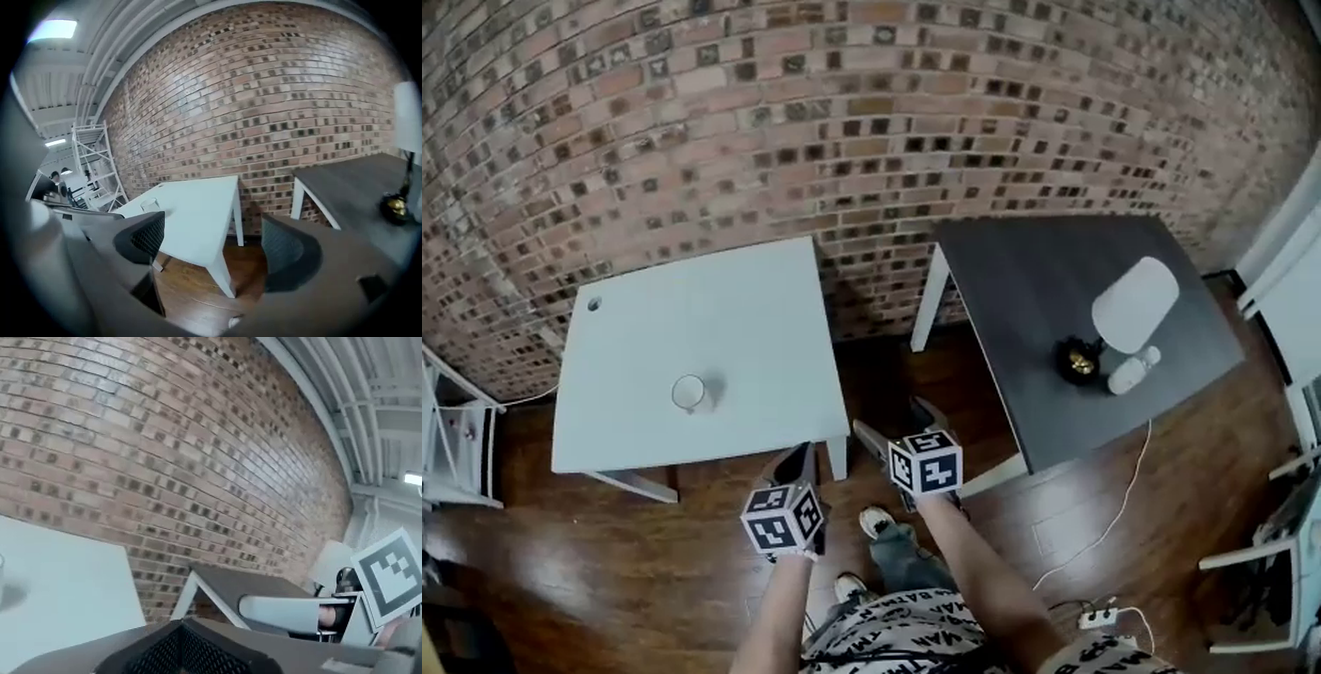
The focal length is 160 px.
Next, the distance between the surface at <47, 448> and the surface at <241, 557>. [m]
They're about 1.235 meters apart.

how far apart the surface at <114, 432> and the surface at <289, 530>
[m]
Close to 1.478 meters.

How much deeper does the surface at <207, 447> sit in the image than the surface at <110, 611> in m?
0.572 meters behind.

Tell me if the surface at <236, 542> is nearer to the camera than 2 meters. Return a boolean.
true

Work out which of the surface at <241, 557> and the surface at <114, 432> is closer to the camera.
The surface at <114, 432>, it seems.

